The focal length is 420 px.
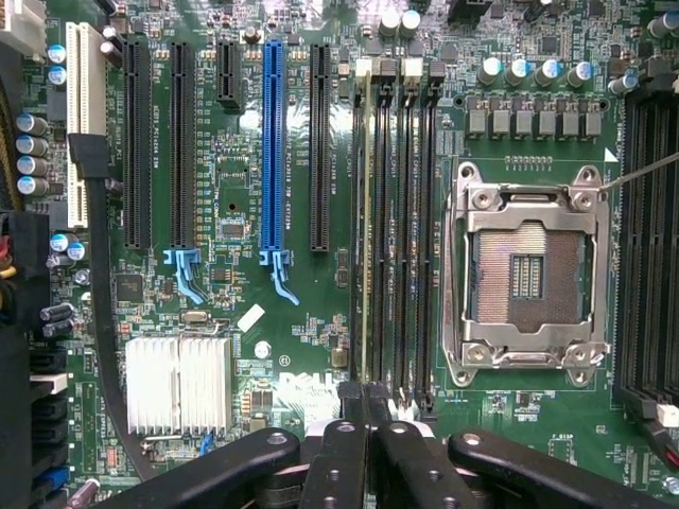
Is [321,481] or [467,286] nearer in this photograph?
[321,481]

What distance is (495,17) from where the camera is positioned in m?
0.189

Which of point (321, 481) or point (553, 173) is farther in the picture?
point (553, 173)

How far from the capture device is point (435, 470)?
0.280ft

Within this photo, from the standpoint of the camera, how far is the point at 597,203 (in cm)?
19.1

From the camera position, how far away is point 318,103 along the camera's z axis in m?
0.187

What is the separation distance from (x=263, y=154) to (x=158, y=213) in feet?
0.185

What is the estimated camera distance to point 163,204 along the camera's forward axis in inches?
7.51

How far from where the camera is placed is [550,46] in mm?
189

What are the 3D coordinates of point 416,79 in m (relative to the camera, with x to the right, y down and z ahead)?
(0.032, -0.075, 0.172)

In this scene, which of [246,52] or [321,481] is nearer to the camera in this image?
[321,481]

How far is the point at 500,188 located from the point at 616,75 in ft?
0.250

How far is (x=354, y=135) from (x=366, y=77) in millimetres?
27

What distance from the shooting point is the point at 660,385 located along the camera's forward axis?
7.61 inches

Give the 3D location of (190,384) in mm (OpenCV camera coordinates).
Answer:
(-65, 55, 184)

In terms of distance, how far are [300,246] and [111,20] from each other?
5.19 inches

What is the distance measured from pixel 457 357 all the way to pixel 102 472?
0.578 ft

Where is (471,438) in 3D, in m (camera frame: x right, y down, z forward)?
(0.032, 0.043, 0.100)

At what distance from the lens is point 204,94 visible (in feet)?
0.620

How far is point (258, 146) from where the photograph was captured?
0.624 feet

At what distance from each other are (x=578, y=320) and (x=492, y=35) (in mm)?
137
